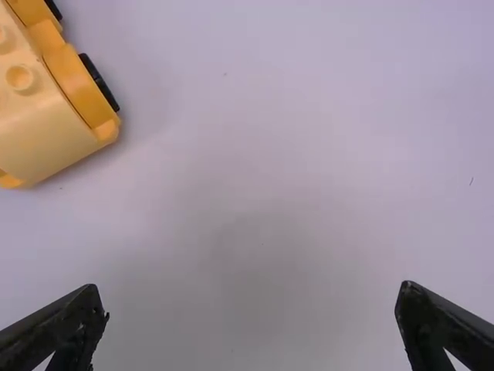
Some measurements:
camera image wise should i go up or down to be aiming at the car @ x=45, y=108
Up.

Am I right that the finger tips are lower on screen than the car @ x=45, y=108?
Yes.

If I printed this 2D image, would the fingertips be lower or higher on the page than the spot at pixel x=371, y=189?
Lower.

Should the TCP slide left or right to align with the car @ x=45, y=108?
Left.

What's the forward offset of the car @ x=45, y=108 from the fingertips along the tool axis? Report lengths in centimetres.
3.9 centimeters.

